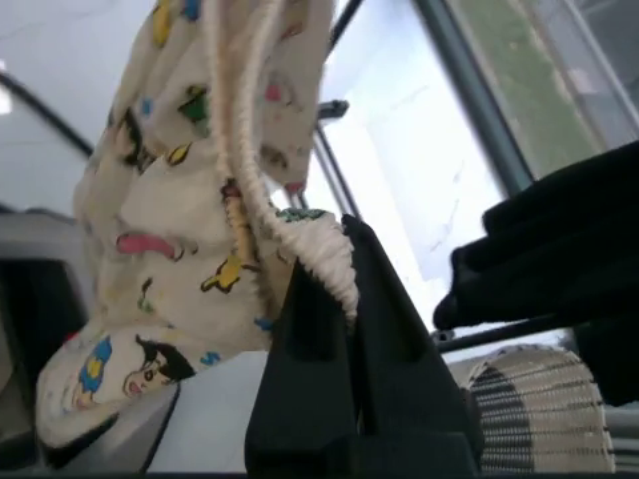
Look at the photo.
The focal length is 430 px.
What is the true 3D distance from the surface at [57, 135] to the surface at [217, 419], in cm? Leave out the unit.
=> 67.1
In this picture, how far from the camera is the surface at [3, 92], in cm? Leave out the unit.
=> 84.7
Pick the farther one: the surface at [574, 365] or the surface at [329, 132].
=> surface at [329, 132]
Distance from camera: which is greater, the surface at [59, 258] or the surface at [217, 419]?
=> surface at [217, 419]
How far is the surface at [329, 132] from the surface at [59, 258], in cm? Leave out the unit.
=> 81.6
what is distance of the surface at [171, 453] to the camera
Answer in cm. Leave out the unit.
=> 78.9
